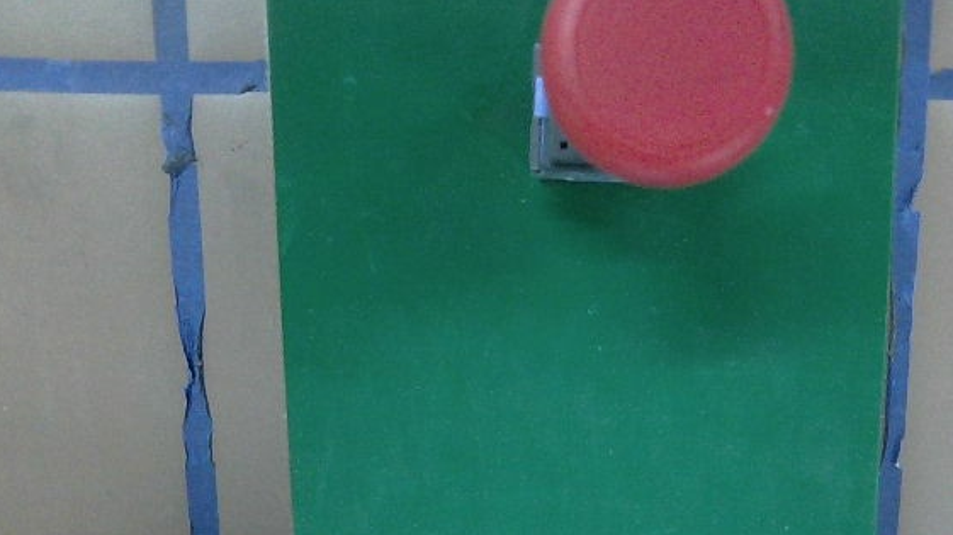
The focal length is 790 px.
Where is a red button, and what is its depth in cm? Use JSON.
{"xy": [668, 55], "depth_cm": 13.1}
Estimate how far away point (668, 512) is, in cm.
20.1
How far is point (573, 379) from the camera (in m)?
0.195
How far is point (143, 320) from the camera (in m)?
0.258
